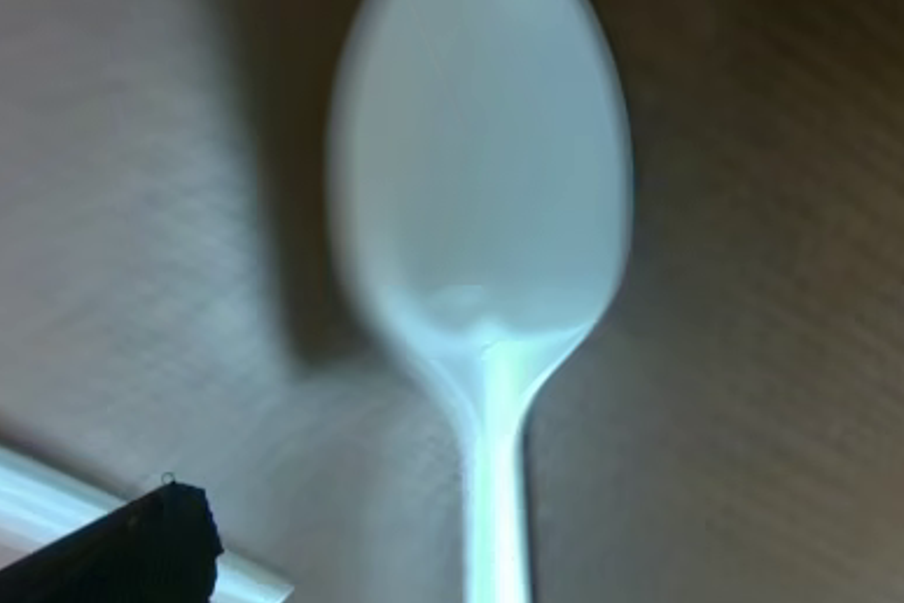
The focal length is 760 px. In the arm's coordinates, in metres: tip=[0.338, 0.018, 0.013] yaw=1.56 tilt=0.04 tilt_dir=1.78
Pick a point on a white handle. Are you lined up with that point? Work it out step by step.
White handle: at (496, 585)
Where the gripper would land: (549, 416)
Error right in the picture ~ -0.010 m
Error up in the picture ~ -0.037 m
Picture right, in the arm's axes = (cos(yaw), sin(yaw)) = (cos(1.56), sin(1.56)) = (0.011, 1.000)
Picture up, in the arm's axes = (-sin(yaw), cos(yaw)) = (-1.000, 0.011)
Move = error right * picture right + error up * picture up = -0.010 * (0.011, 1.000) + (-0.037) * (-1.000, 0.011) = (0.037, -0.010) m
Target = tip + move = (0.338, 0.018) + (0.037, -0.010) = (0.375, 0.008) m
Length of the move = sqrt(0.037**2 + (-0.010)**2) = 0.038 m
Lined up (within 0.02 m)? 0.038 >= 0.02, so no
